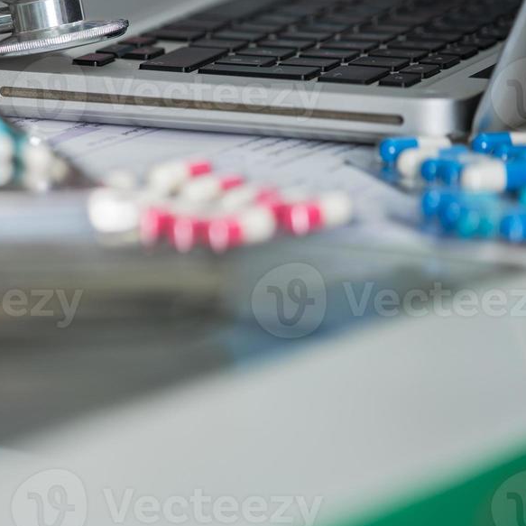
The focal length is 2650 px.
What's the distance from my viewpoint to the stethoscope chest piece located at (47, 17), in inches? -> Somewhere near 30.8 in.
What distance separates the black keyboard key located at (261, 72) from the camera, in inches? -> 30.8 in, roughly.
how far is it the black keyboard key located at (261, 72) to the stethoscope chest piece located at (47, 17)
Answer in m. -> Close to 0.065 m.
